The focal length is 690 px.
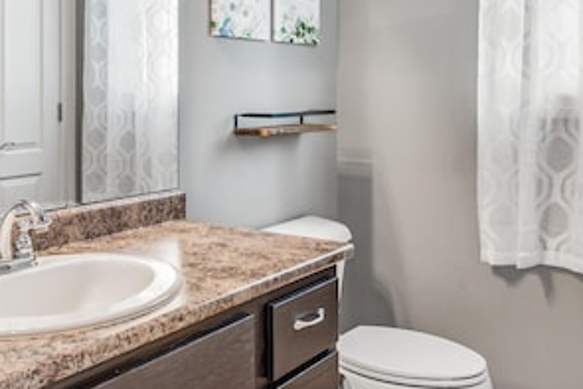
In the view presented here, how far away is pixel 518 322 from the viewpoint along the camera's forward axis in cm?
253

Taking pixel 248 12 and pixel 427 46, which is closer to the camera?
pixel 248 12

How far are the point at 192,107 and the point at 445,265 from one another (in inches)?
46.2

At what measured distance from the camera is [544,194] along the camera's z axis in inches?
91.8

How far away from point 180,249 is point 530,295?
145 centimetres

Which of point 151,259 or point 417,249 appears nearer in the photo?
point 151,259

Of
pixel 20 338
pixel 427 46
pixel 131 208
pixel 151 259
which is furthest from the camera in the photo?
pixel 427 46

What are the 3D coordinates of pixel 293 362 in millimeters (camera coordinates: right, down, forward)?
(0, 323, 1413)

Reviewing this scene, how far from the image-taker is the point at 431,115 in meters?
2.57

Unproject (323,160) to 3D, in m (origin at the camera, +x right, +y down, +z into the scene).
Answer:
(0.12, -0.13, 2.67)

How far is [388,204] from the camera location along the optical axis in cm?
272

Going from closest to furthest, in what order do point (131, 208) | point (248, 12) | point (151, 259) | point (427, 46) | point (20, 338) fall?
point (20, 338) → point (151, 259) → point (131, 208) → point (248, 12) → point (427, 46)

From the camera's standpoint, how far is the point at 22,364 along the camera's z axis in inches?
33.8

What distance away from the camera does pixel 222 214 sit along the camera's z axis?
2.14 metres

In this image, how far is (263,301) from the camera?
1.32m

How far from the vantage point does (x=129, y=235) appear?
1.66 m

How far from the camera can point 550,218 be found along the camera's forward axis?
7.68ft

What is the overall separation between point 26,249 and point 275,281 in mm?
480

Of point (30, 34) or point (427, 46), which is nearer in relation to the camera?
point (30, 34)

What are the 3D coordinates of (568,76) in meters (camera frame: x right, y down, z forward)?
(0.88, -0.38, 2.25)

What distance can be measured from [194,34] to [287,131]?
18.1 inches

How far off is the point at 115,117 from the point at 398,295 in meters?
1.46

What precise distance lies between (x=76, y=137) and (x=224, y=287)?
2.03 feet
